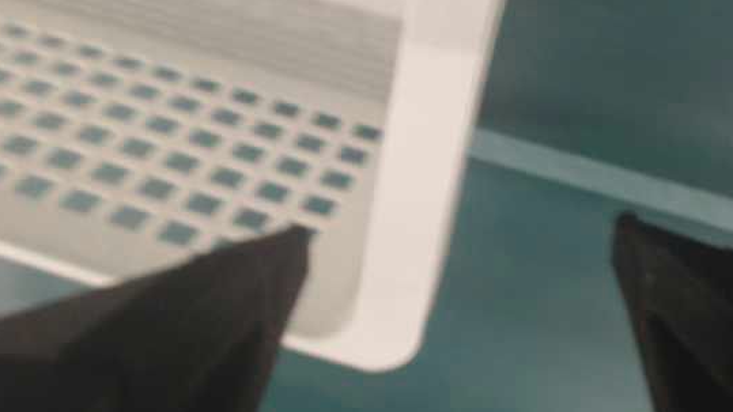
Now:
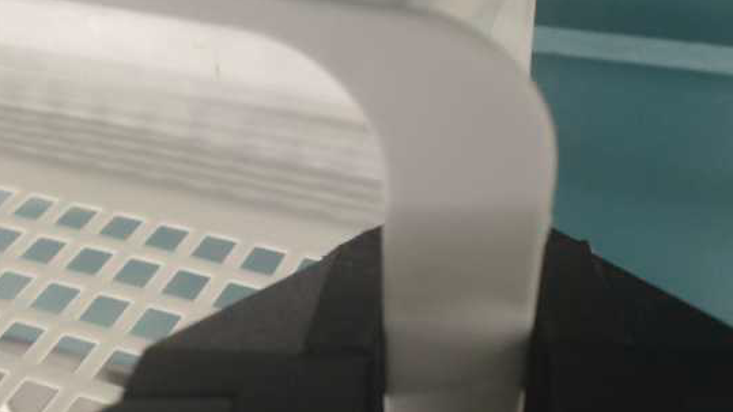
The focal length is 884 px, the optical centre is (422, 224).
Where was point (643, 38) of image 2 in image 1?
[488, 137]
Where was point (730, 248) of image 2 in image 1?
[563, 377]
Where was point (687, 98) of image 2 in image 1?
[530, 210]
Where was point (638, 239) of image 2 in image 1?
[462, 355]
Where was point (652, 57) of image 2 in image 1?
[495, 159]
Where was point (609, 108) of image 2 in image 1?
hidden
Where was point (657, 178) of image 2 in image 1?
[489, 293]
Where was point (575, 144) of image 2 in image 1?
hidden
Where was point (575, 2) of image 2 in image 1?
hidden
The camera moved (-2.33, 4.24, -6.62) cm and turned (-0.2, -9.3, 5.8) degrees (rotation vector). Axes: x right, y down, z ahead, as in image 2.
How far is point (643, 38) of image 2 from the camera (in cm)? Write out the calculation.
Match in image 1: (488, 137)
Lens distortion: small
Corrected for the turn = (488, 137) rotated by (0.2, 9.3, -5.8) degrees = (626, 118)
Disparity in y = 118 - 38 = 80 px
Pixels from centre = 118 - 224 = -106 px
Depth = (focal length * move down - pixels from centre * move ahead) / disparity = (884 * 4.24 - (-106) * (-6.62)) / 80 = (3748.16 - 701.72) / 80 = 3046.44 / 80 = 38.1 cm
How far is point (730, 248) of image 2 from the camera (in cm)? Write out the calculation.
Match in image 1: (563, 377)
Lens distortion: small
Corrected for the turn = (563, 377) rotated by (0.2, 9.3, -5.8) degrees = (731, 357)
Disparity in y = 357 - 248 = 109 px
Pixels from centre = 357 - 224 = 133 px
Depth = (focal length * move down - pixels from centre * move ahead) / disparity = (884 * 4.24 - 133 * (-6.62)) / 109 = (3748.16 - (-880.46)) / 109 = 4628.62 / 109 = 42.5 cm
